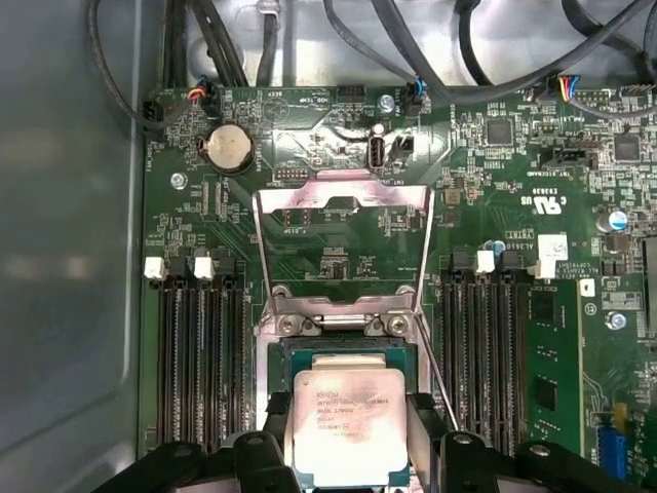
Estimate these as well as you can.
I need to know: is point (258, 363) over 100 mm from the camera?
Yes.
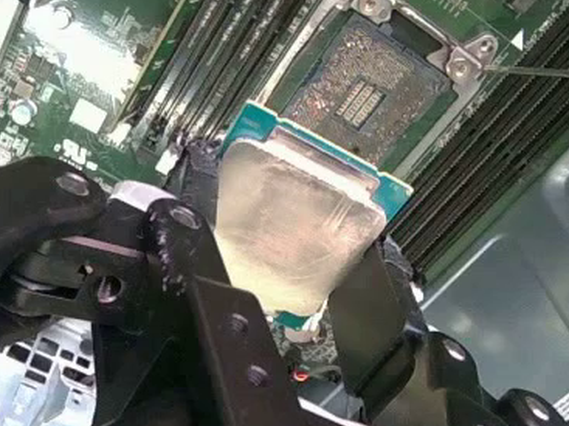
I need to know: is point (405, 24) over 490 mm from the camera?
No.
